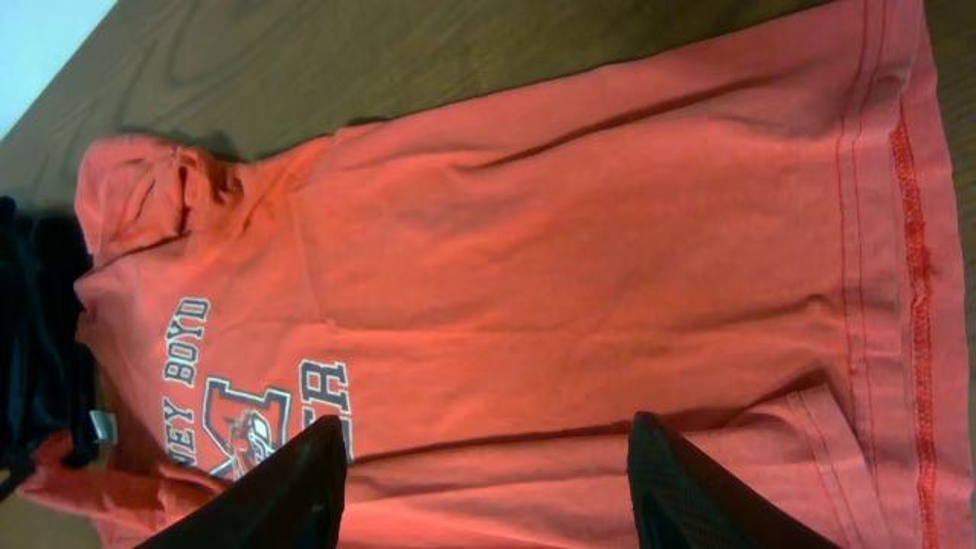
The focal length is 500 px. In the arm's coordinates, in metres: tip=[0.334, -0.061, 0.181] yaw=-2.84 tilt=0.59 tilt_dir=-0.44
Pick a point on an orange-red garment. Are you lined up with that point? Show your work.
Orange-red garment: at (642, 235)
Going straight down, the gripper lands at: (641, 323)
Gap right in the picture ≈ 0.000 m
Gap up in the picture ≈ 0.047 m
Picture right, in the arm's axes = (cos(yaw), sin(yaw)) = (cos(-2.84), sin(-2.84)) = (-0.955, -0.297)
Picture up, in the arm's axes = (-sin(yaw), cos(yaw)) = (0.297, -0.955)
Move = gap right × picture right + gap up × picture up = 0.000 × (-0.955, -0.297) + 0.047 × (0.297, -0.955) = (0.014, -0.045) m
Target = tip + move = (0.334, -0.061) + (0.014, -0.045) = (0.348, -0.106) m
Length of the move = √(0.014² + (-0.045)²) = 0.047 m
Lined up (within 0.02 m)? 0.047 ≥ 0.02, so no
